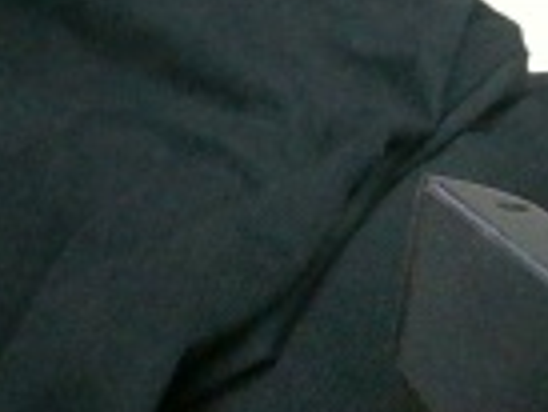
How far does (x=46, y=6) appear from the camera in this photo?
0.691ft

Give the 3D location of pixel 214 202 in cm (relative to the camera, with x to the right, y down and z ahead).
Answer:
(-1.3, -0.1, 17.8)

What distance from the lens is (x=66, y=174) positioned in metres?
0.183

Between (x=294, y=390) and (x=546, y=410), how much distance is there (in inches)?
2.06

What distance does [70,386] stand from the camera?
0.125 m

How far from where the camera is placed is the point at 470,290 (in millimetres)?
94

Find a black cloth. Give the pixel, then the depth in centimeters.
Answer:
[162, 182], 18.1 centimeters

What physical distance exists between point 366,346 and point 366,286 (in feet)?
0.044

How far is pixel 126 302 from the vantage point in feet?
0.452

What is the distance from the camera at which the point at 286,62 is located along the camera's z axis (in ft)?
0.677

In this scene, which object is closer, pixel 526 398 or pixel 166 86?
pixel 526 398

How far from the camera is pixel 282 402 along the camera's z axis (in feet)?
0.417

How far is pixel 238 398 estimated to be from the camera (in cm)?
12.6

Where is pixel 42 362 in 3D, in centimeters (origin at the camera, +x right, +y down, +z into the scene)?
(-3.7, 2.5, 13.4)

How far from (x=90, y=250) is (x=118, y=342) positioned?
0.041 m

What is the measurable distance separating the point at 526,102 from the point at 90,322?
0.413 ft

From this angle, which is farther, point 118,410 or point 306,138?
point 306,138
